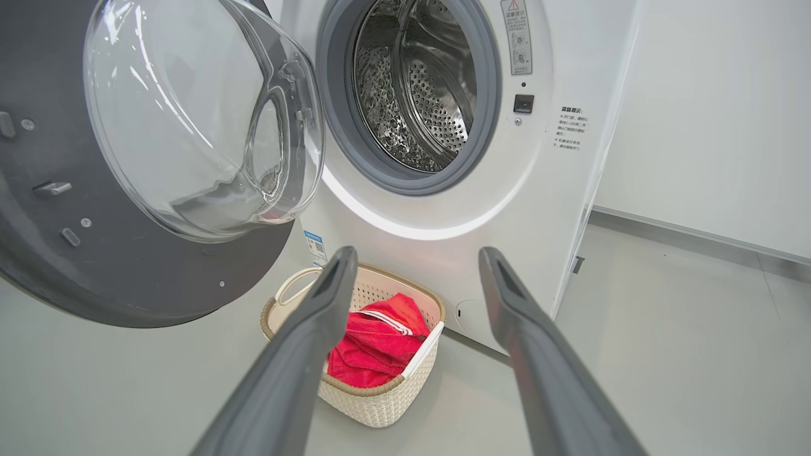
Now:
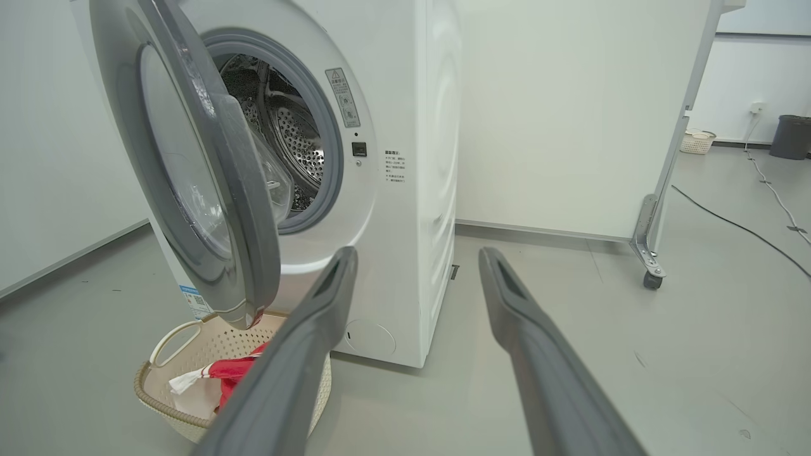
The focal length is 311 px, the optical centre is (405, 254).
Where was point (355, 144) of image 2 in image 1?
[519, 97]
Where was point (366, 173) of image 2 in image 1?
[526, 135]
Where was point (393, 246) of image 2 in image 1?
[538, 226]
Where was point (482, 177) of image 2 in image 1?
[635, 157]
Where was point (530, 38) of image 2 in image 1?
out of view
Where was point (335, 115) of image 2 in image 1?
[501, 58]
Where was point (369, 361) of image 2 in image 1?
[472, 343]
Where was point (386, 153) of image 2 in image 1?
[563, 110]
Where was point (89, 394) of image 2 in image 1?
[218, 314]
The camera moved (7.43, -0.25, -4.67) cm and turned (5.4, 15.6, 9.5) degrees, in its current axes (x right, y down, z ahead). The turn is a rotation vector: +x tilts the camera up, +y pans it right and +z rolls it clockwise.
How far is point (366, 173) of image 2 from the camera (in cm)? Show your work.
In image 1: (526, 135)
Lens distortion: small
Corrected for the turn = (526, 135) rotated by (-5.4, -15.6, -9.5) degrees = (417, 163)
Disparity in x = 417 - 366 = 51 px
Pixels from centre = 417 - 405 = 12 px
Depth = (focal length * move right - pixels from centre * move ahead) / disparity = (311 * 7.43 - 12 * (-4.67)) / 51 = (2310.73 - (-56.04)) / 51 = 2366.77 / 51 = 46.4 cm
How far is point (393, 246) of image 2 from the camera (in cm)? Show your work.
In image 1: (538, 226)
Lens distortion: small
Corrected for the turn = (538, 226) rotated by (-5.4, -15.6, -9.5) degrees = (443, 243)
Disparity in x = 443 - 393 = 50 px
Pixels from centre = 443 - 405 = 38 px
Depth = (focal length * move right - pixels from centre * move ahead) / disparity = (311 * 7.43 - 38 * (-4.67)) / 50 = (2310.73 - (-177.46)) / 50 = 2488.19 / 50 = 49.8 cm
